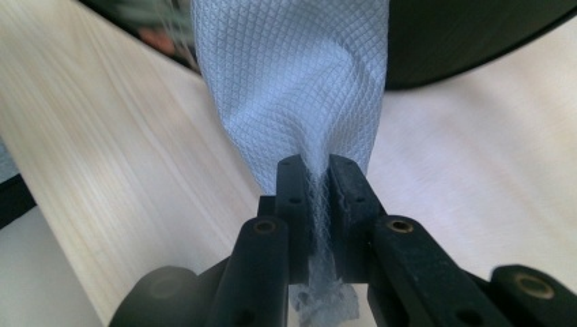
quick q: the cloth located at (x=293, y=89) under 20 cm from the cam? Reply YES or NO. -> YES
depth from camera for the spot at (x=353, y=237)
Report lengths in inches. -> About 3.0 in.
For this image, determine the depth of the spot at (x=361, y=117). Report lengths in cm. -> 10.6 cm from the camera.
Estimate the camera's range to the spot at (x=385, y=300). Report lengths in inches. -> I'd say 2.7 in.
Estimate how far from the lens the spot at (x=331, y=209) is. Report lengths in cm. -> Approximately 9.0 cm.
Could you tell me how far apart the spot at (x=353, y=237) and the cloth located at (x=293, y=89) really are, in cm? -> 5.9 cm
